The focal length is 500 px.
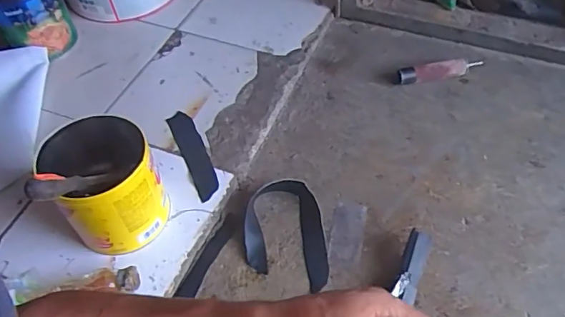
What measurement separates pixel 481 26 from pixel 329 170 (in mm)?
472

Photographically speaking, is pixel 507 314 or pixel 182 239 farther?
pixel 182 239

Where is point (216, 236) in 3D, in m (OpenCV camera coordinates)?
(-0.103, 0.122, 0.771)

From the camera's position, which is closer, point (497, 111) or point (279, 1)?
point (497, 111)

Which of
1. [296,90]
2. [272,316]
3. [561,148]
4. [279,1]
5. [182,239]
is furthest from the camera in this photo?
[279,1]

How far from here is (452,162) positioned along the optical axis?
0.831 m

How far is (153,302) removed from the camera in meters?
0.405

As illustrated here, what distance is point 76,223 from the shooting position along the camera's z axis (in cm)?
68.3

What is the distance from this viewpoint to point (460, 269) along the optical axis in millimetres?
720

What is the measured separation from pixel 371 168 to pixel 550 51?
460 mm

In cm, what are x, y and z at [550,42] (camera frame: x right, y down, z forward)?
(52.6, -22.8, 97.4)

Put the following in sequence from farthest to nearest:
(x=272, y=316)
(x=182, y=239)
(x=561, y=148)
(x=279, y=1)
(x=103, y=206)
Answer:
(x=279, y=1)
(x=561, y=148)
(x=182, y=239)
(x=103, y=206)
(x=272, y=316)

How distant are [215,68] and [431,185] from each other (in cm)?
46.8

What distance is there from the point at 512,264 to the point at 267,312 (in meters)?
0.499

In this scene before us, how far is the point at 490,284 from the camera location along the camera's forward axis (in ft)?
2.304

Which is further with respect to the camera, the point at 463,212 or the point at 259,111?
the point at 259,111

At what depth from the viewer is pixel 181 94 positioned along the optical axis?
93.5 centimetres

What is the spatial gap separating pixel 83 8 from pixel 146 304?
0.836 metres

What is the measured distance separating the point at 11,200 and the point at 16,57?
310mm

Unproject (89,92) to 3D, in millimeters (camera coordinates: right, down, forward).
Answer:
(-372, -127, 953)

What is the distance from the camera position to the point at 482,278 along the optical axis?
708mm

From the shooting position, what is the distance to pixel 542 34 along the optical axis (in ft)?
3.223

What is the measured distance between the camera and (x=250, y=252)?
29.40 inches
